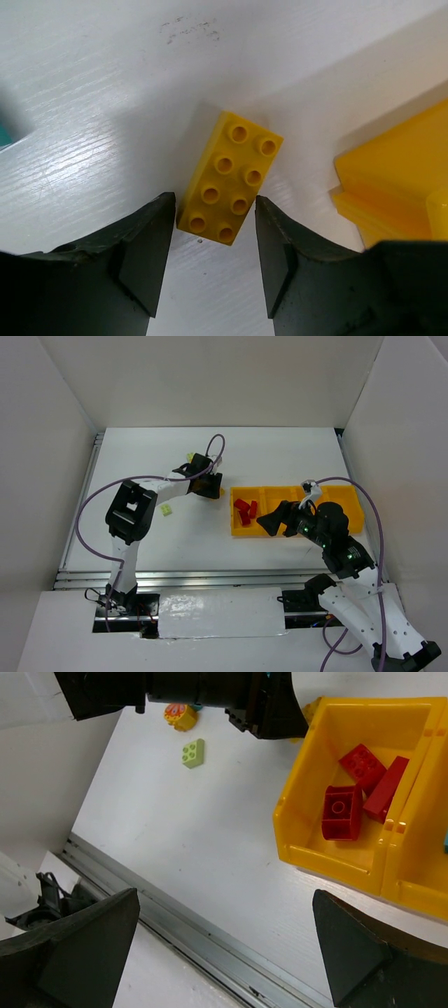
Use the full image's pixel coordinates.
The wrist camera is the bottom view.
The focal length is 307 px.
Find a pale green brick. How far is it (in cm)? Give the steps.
Position in the image: (191, 754)
Endpoints: (193, 740), (193, 768)
Apparent span = 768 - 740 = 28 px
Real span ≈ 4.6 cm
Depth = focal length * real span / apparent span = 307 * 4.6 / 28 = 50.4 cm
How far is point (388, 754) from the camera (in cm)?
34.6
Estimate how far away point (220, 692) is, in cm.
32.1
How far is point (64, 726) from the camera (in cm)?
71.8
